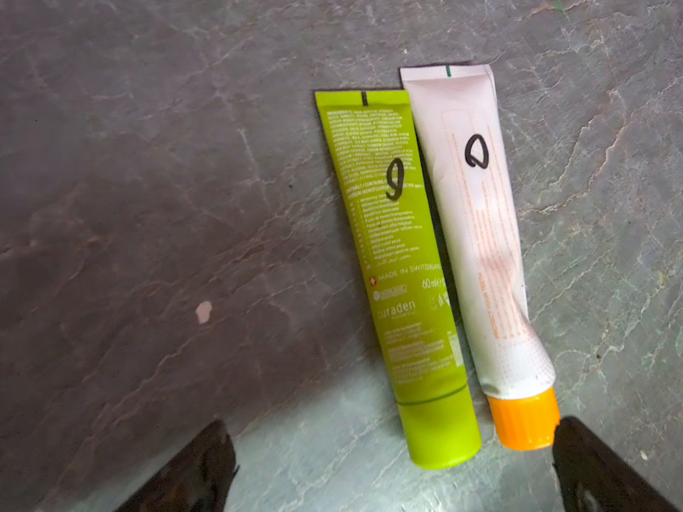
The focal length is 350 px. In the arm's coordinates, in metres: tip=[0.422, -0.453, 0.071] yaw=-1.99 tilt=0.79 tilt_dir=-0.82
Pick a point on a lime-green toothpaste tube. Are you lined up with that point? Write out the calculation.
Lime-green toothpaste tube: at (367, 120)
Where the gripper would land if lowered vertically: (346, 400)
Offset right in the picture: about 0.004 m
Offset up in the picture: about 0.114 m
Picture right, in the arm's axes = (cos(yaw), sin(yaw)) = (cos(-1.99), sin(-1.99)) = (-0.407, -0.913)
Picture up, in the arm's axes = (-sin(yaw), cos(yaw)) = (0.913, -0.407)
Move = offset right * picture right + offset up * picture up = 0.004 * (-0.407, -0.913) + 0.114 * (0.913, -0.407) = (0.102, -0.050) m
Target = tip + move = (0.422, -0.453) + (0.102, -0.050) = (0.524, -0.503) m
Distance to move = sqrt(0.102^2 + (-0.050)^2) = 0.114 m
Lined up (within 0.02 m)? 0.114 >= 0.02, so no
